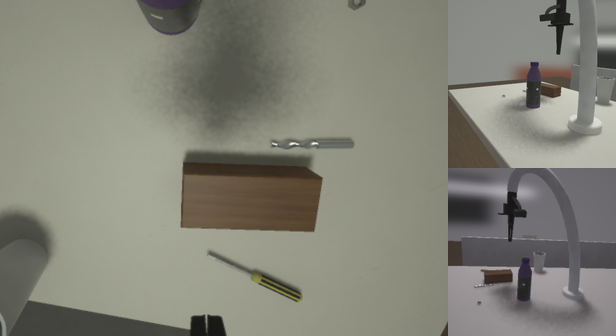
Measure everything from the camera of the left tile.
Determine if the drill bit @ x=316, y=145 is positioned left of the end effector. (Y/N) N
Should the jaws be shifted right to match up with the screwdriver @ x=265, y=281? (Y/N) Y
how far in front of the tool tip is the screwdriver @ x=265, y=281, along the approach 18.4 centimetres
